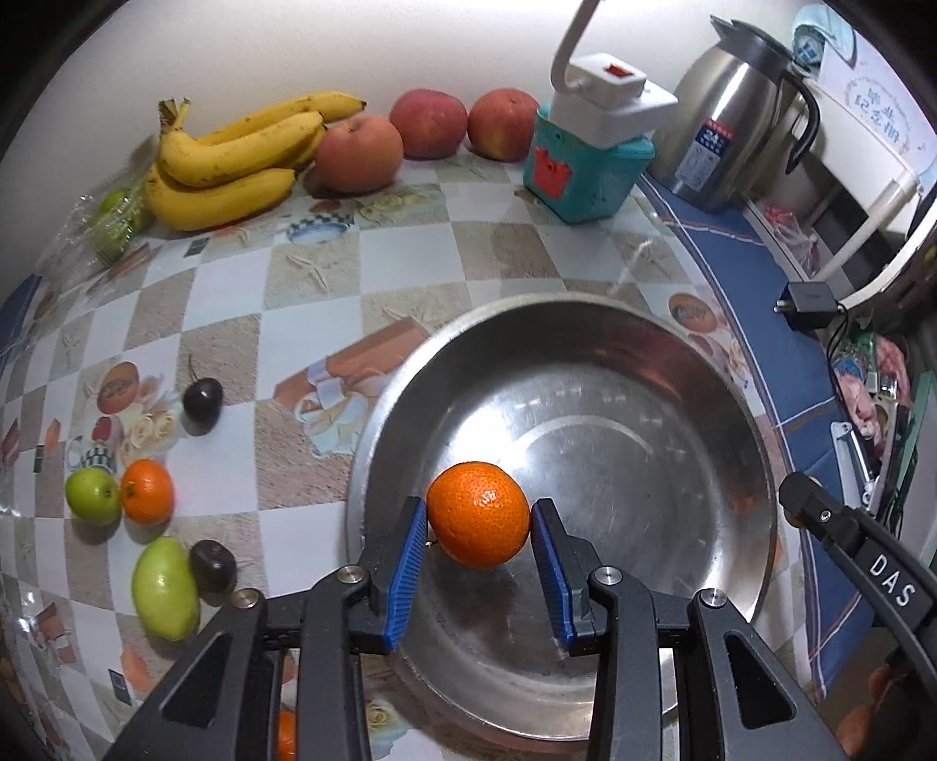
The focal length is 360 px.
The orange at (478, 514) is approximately 3.5 cm in width.
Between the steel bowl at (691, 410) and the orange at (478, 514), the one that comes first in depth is the orange.
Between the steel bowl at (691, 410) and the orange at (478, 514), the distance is 16.5 cm.
